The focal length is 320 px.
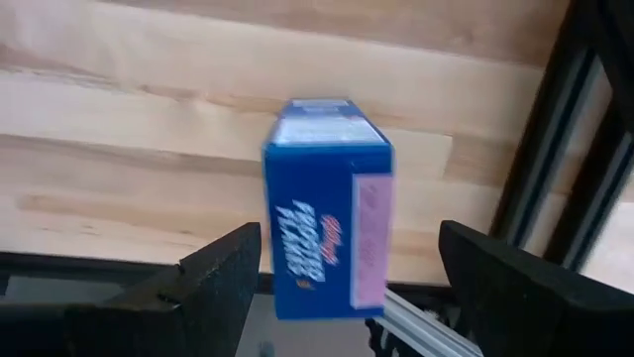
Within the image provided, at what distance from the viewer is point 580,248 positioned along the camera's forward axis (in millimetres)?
262

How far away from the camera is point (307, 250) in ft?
0.381

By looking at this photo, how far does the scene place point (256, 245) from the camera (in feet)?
0.324

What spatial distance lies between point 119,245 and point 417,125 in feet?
0.801

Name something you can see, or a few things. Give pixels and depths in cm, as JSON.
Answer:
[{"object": "blue cereal box", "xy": [327, 202], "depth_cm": 11.0}]

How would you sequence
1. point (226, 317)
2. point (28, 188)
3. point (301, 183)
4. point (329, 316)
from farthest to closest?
point (28, 188) → point (329, 316) → point (301, 183) → point (226, 317)

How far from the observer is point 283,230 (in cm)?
11.2

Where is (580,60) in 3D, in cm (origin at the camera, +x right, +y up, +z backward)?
(16.1, 7.5, -20.4)

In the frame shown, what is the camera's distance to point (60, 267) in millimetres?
250

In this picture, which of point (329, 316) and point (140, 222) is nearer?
point (329, 316)

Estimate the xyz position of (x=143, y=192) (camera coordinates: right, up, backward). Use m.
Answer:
(-0.134, -0.010, -0.235)

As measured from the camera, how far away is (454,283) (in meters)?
0.096

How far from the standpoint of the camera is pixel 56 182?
8.93 inches

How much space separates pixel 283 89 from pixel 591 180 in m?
0.240

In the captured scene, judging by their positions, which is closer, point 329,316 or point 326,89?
point 329,316

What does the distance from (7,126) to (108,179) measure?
6.6 centimetres

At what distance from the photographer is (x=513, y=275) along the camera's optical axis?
2.81 inches

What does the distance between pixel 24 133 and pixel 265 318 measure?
0.741 feet
